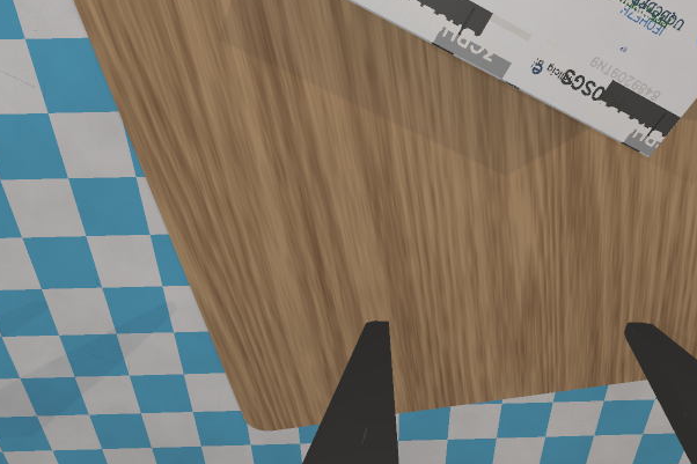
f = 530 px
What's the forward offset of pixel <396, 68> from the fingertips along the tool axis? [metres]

Looks like 0.157 m.

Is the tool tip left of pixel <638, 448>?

Yes.

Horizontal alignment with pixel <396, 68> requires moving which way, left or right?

Left.

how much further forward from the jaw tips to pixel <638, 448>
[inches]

Pixel <638, 448> is 5.9 in ahead.

